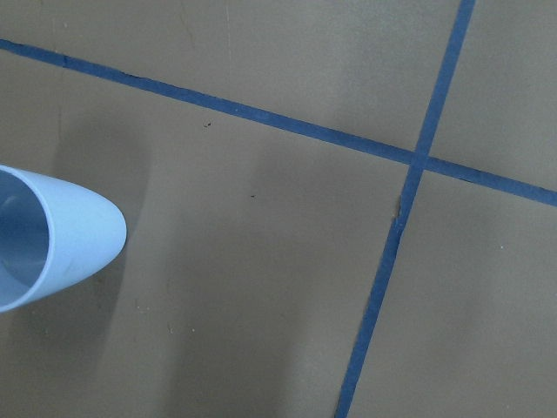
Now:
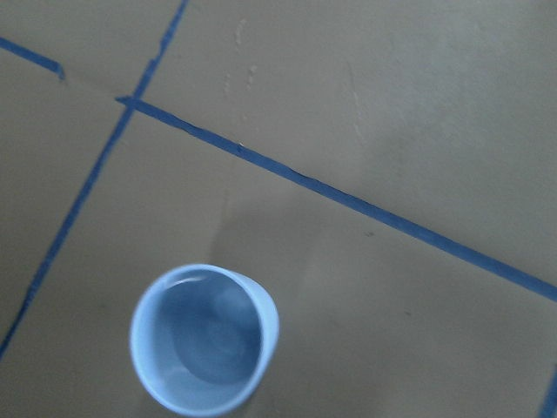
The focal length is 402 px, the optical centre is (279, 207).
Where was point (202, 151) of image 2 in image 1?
[27, 68]
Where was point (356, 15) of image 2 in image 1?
out of view
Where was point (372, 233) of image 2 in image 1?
[209, 123]
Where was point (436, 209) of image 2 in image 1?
[268, 88]
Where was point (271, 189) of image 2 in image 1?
[103, 96]
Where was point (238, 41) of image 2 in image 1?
out of view
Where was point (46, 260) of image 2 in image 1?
out of view
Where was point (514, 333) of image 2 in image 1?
[353, 195]
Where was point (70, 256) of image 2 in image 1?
out of view
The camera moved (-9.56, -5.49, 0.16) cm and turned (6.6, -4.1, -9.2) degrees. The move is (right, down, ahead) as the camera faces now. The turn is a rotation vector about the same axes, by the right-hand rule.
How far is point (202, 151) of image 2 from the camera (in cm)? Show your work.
Same point in image 1: (27, 68)
Lens distortion: small
Corrected for the turn = (27, 68) rotated by (-6.6, 4.1, 9.2) degrees = (93, 89)
Shift in x = 93 - 202 = -109 px
Pixels from centre = 93 - 279 = -186 px
Depth = (focal length * move right - pixels from centre * move ahead) / shift = (402 * (-9.56) - (-186) * 0.16) / (-109) = (-3843.12 - (-29.76)) / (-109) = -3813.36 / (-109) = 35.0 cm
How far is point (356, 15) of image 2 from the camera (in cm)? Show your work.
Same point in image 1: out of view, so can't triangulate
Estimated depth ≈ 34.8 cm
